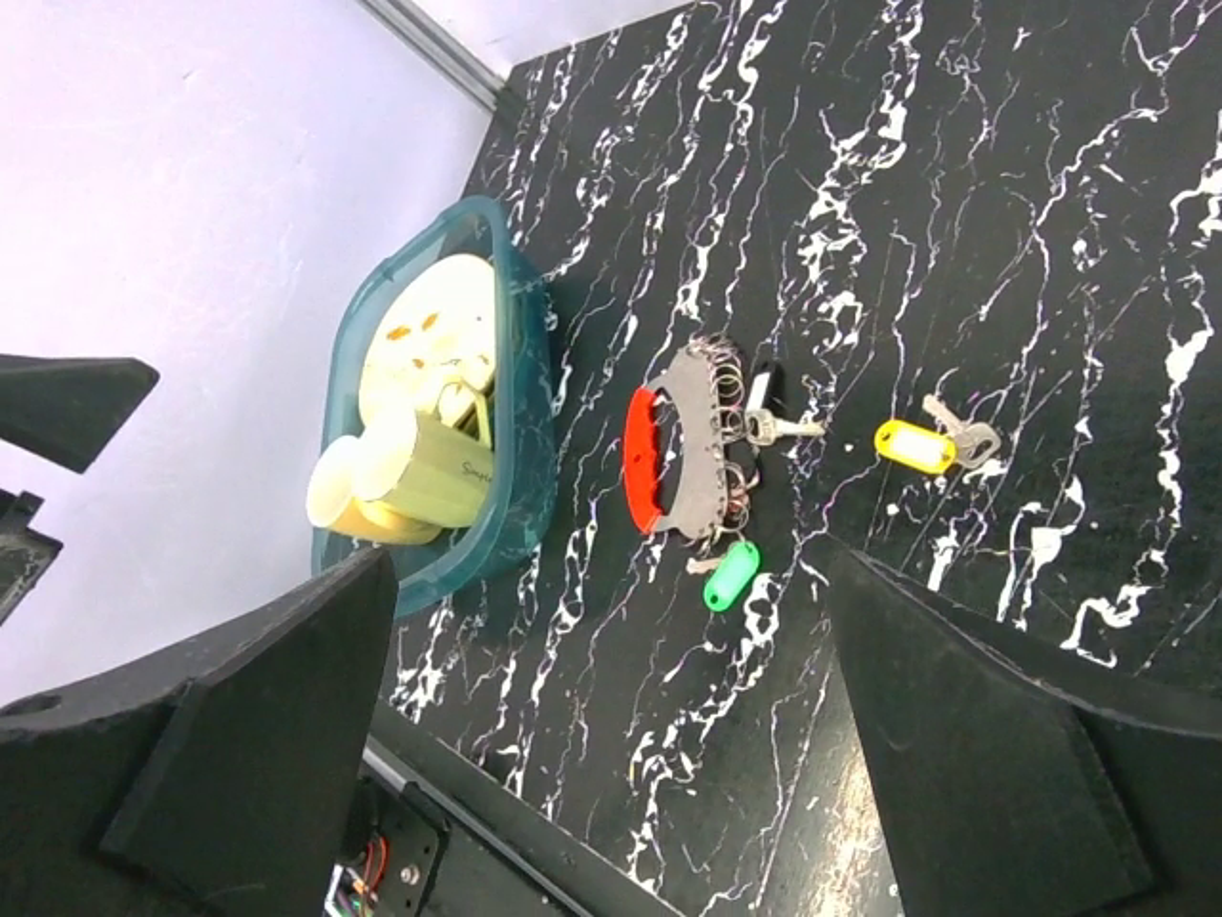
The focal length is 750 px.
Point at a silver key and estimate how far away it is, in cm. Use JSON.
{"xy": [978, 440], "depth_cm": 40.1}
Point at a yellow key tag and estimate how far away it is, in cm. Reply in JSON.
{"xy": [905, 444], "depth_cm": 42.5}
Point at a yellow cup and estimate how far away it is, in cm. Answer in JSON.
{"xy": [333, 507], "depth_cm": 62.9}
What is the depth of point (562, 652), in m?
0.547
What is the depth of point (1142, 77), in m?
0.409
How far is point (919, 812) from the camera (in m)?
0.105
